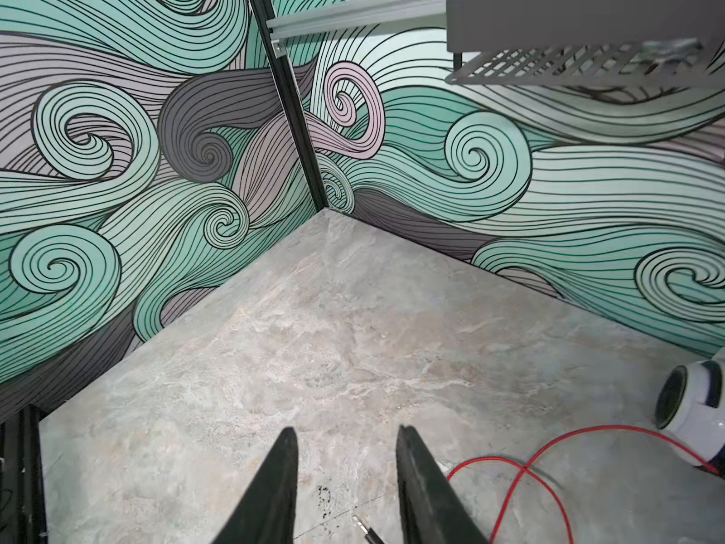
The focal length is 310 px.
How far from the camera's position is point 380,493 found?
6.7 centimetres

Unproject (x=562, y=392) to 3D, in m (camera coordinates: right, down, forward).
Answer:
(0.253, 0.143, 0.406)

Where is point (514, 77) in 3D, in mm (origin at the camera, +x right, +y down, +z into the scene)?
(123, -149, 255)

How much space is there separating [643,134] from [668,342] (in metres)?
0.26

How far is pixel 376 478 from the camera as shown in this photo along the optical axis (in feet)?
0.23

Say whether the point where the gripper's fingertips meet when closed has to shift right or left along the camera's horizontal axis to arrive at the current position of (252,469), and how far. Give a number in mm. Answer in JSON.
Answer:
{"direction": "left", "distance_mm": 142}

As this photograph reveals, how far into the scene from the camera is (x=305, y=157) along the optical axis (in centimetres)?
78.5

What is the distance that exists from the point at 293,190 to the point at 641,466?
0.78 metres

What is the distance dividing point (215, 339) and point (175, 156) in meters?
0.35

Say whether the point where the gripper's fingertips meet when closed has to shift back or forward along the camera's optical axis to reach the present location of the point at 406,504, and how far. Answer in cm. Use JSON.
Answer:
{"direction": "back", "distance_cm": 2.4}

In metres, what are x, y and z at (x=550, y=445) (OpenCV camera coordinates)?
(0.215, 0.187, 0.368)

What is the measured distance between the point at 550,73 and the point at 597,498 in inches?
15.05

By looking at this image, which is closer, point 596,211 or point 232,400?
point 596,211

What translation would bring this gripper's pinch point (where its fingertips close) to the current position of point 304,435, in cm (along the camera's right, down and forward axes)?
(-7.5, 16.3, 32.9)

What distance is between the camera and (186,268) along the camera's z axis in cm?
67.6

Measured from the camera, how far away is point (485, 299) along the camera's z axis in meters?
0.53

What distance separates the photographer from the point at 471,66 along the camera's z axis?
0.914 ft

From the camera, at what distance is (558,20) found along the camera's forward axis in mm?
214

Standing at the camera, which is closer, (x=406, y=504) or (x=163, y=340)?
(x=406, y=504)

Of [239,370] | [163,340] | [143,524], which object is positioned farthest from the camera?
[163,340]

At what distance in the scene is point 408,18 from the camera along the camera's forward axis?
441 mm

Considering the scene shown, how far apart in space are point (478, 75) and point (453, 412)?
0.36m

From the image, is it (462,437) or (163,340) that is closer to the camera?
(462,437)

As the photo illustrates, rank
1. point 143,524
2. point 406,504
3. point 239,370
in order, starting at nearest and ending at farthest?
point 406,504 → point 143,524 → point 239,370

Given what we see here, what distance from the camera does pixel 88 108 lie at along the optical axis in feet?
1.54

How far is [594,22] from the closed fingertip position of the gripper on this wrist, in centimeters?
27.4

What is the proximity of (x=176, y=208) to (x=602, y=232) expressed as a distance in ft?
2.43
